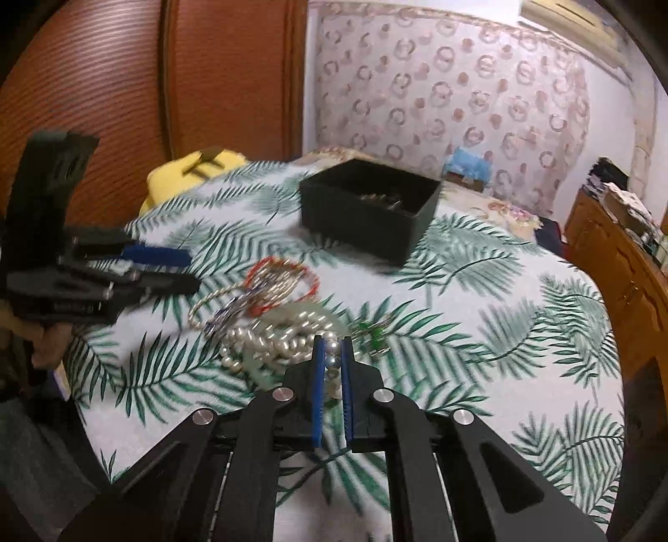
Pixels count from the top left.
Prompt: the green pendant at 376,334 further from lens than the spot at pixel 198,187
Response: No.

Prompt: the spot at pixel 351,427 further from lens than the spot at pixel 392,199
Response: No.

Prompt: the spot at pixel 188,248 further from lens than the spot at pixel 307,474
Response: Yes.

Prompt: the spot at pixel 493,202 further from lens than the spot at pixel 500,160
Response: No.

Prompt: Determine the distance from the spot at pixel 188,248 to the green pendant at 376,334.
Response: Estimated: 22.3cm.

